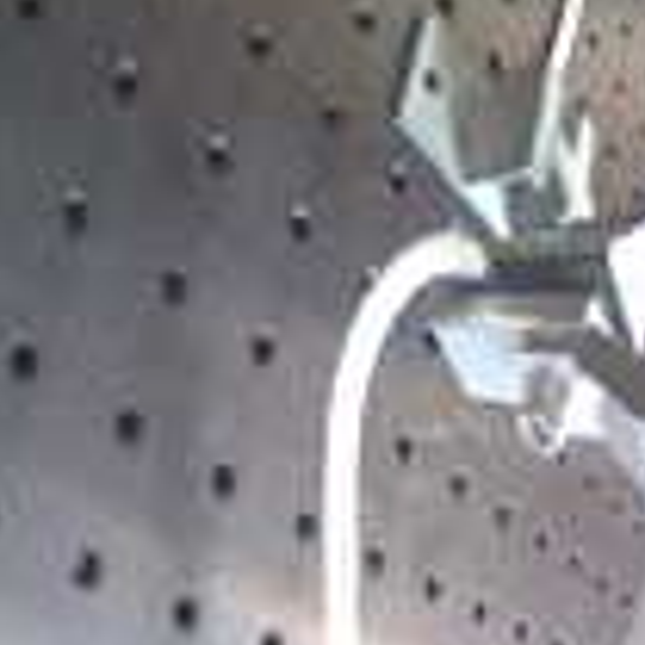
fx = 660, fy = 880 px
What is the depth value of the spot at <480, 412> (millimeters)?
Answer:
197 mm.
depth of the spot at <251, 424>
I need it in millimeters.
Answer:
150 mm.
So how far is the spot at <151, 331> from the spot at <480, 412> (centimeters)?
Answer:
10.5 cm.
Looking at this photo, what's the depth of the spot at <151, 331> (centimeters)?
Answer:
13.6 cm.
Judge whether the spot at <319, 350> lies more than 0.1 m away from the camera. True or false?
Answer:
True.
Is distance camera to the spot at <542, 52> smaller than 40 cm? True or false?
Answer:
True.
